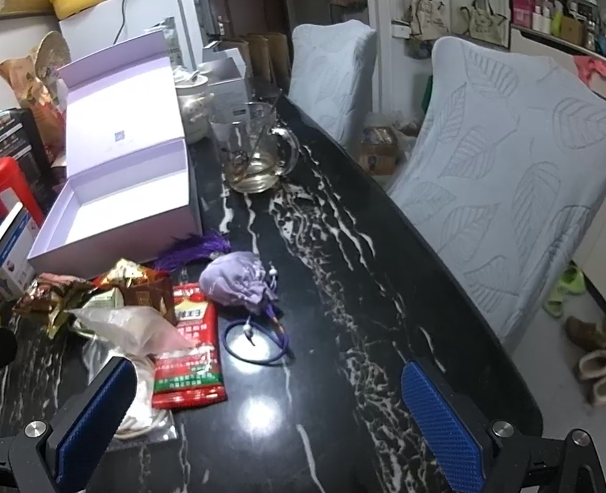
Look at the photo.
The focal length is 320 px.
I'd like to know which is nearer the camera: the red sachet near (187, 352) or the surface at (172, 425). surface at (172, 425)
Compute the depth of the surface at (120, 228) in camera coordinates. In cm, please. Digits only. 31.1
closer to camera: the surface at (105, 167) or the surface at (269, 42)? surface at (105, 167)
